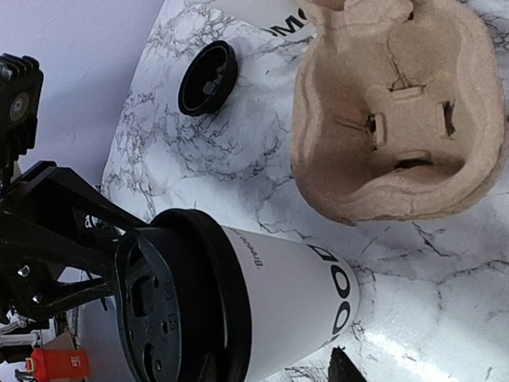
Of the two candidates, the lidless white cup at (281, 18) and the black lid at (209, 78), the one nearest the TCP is the lidless white cup.
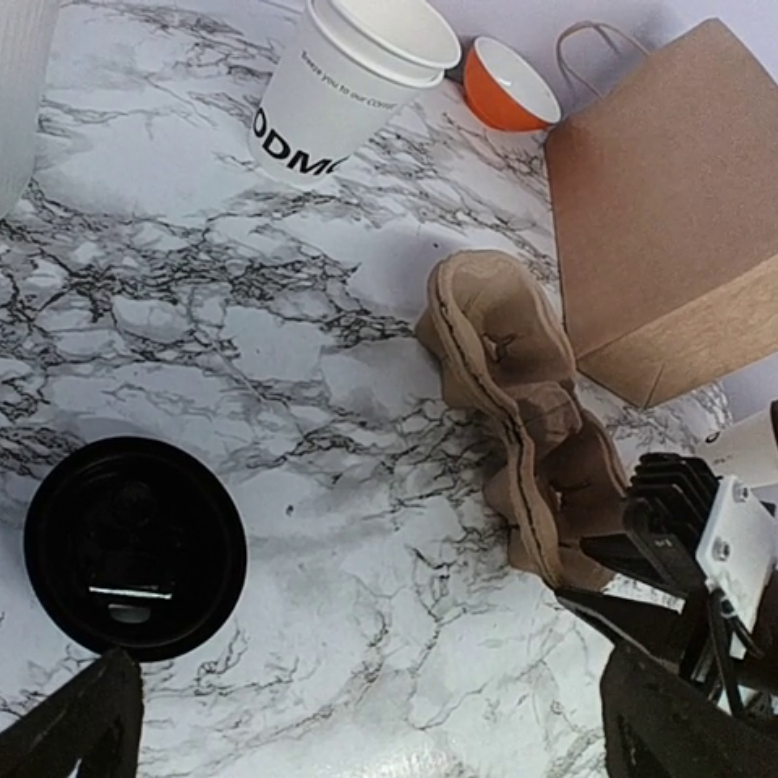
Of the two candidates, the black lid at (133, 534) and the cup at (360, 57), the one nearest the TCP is the black lid.
